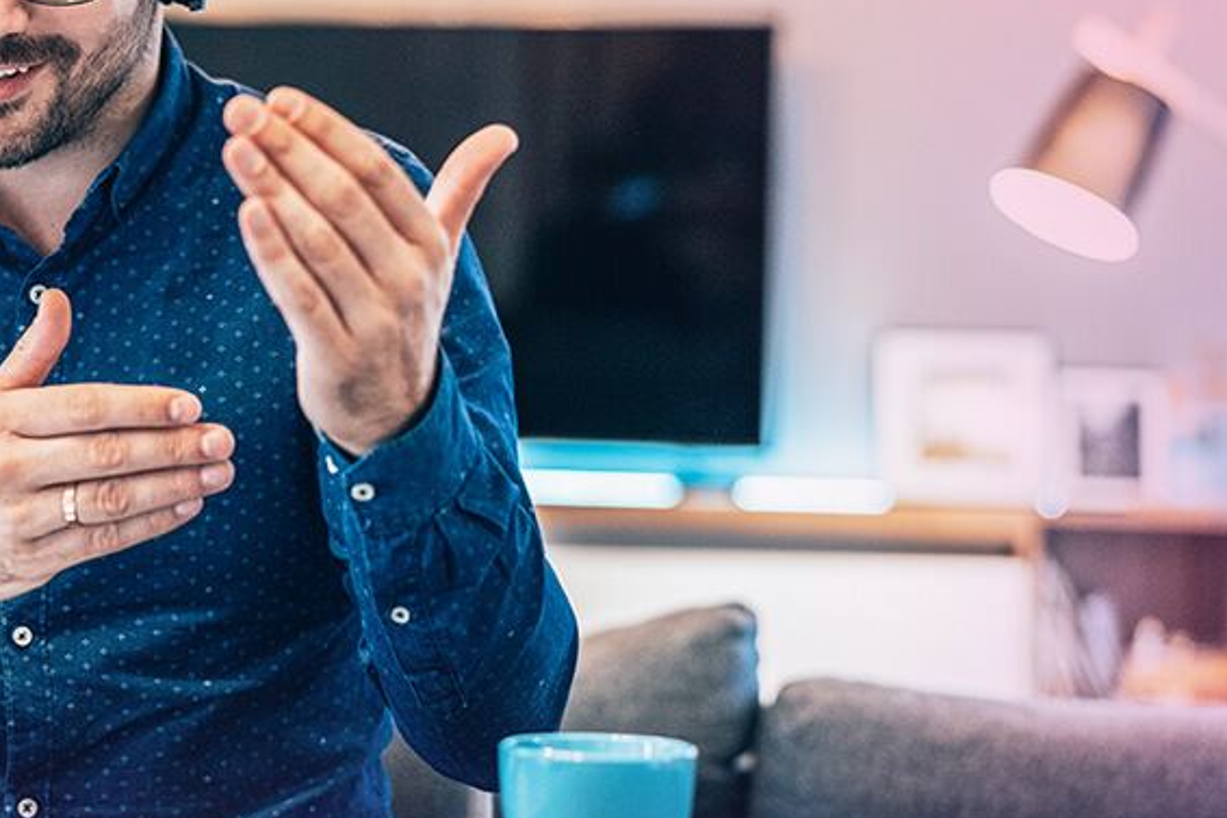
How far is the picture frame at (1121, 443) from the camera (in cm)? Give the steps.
Edge pixels: (1114, 365), (1114, 505)
True span ≈ 26.3 cm
Apparent span = 505 − 365 = 140 px
Focal length ≈ 2210 px
Distance = focal length × true span / apparent span = 2210 × 26.3 / 140 = 415.2 cm
